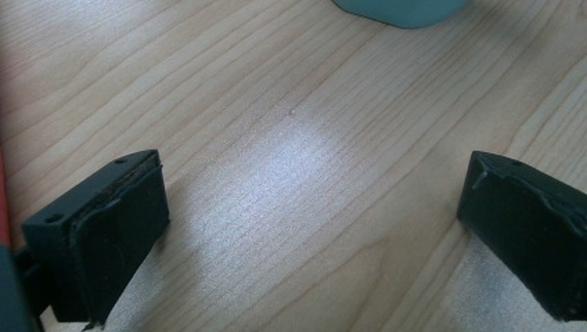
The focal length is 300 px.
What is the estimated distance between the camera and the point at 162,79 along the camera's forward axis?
0.116 meters

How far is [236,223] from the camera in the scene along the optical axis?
0.095 m

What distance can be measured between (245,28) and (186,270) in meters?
0.098

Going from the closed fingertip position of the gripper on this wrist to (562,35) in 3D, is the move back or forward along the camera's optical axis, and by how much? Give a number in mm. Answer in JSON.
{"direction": "forward", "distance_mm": 18}

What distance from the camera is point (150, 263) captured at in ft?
0.295

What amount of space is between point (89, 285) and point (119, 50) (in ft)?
0.333

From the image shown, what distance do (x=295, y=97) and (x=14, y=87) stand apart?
0.106m

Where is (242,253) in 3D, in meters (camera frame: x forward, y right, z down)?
(0.091, -0.015, 0.027)

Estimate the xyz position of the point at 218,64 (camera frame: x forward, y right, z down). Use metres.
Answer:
(0.119, -0.030, -0.041)

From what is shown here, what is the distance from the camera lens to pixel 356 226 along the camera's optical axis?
96 mm

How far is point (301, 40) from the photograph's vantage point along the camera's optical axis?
125 mm

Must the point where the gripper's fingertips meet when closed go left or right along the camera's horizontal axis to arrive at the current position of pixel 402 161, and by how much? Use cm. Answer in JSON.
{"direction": "right", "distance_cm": 2.8}

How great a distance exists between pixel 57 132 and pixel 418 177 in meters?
0.128

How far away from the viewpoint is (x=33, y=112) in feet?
0.357

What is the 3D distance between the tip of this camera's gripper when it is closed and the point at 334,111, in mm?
23

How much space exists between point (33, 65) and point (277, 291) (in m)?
0.127

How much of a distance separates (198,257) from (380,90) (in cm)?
8.8

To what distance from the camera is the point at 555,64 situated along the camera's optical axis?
123mm

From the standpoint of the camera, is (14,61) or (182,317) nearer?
(182,317)

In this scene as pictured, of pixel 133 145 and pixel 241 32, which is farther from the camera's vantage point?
pixel 241 32

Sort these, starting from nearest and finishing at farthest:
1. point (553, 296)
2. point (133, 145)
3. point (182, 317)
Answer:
point (553, 296) → point (182, 317) → point (133, 145)

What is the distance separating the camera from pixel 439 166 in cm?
10.4

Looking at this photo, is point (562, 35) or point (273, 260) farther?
point (562, 35)

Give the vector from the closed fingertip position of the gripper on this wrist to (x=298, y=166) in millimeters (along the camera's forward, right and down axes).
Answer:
(-9, -8, -2)

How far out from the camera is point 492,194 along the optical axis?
7.4 centimetres

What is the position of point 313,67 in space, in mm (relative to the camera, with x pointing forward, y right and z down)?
(120, 8, -40)

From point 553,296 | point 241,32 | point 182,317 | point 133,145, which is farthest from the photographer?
point 241,32
